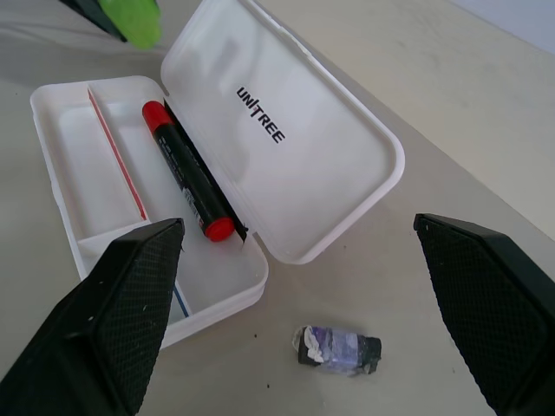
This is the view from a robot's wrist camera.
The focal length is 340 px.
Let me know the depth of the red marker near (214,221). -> 18.4 cm.
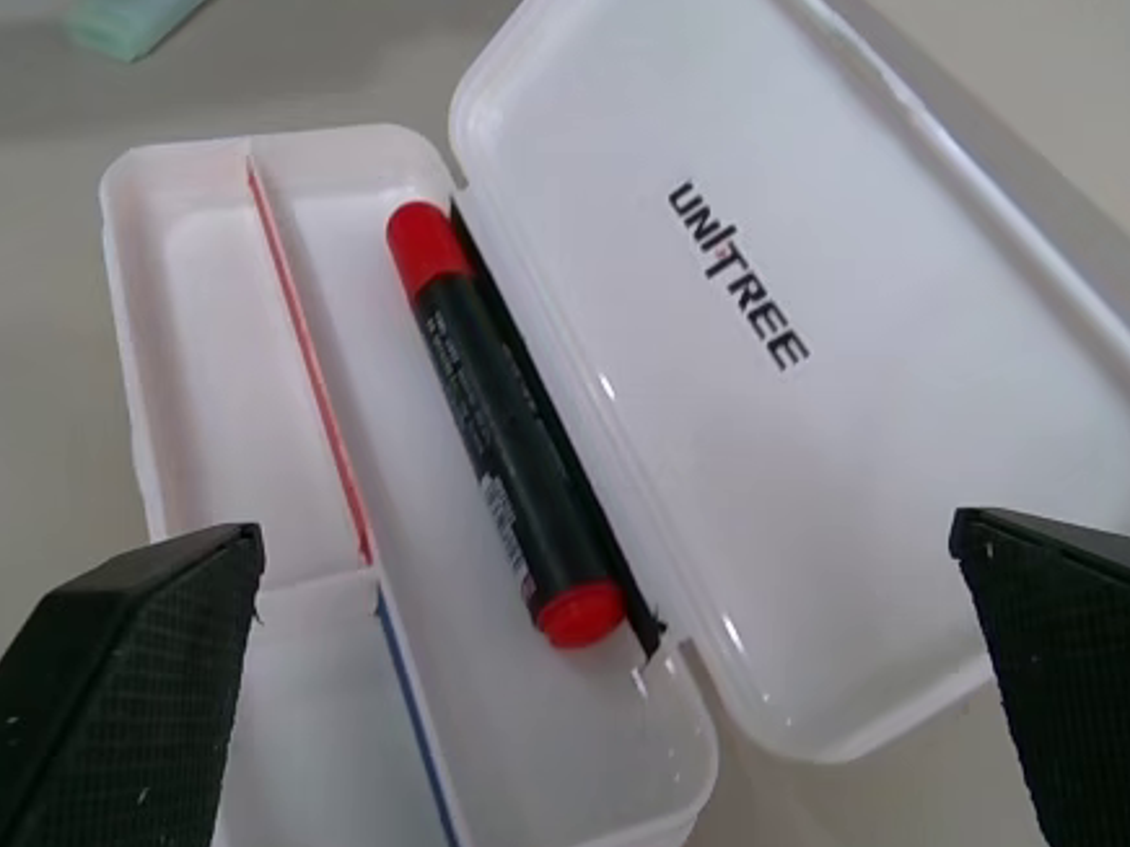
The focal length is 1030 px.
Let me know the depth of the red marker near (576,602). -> 18.2 cm.
